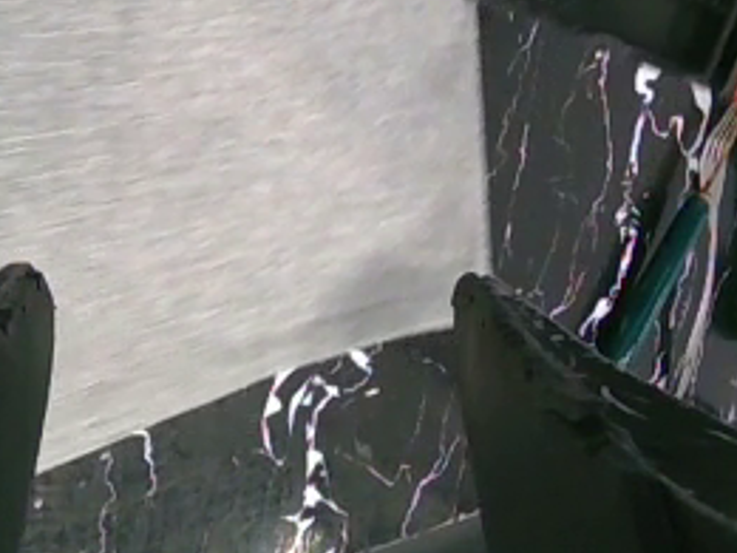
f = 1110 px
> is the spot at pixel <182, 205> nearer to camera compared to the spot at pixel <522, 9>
yes
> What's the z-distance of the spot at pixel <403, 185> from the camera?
366 millimetres
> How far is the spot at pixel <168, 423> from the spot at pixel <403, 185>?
109 millimetres
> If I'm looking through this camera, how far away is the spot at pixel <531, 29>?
391 millimetres
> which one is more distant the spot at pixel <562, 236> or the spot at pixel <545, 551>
the spot at pixel <562, 236>
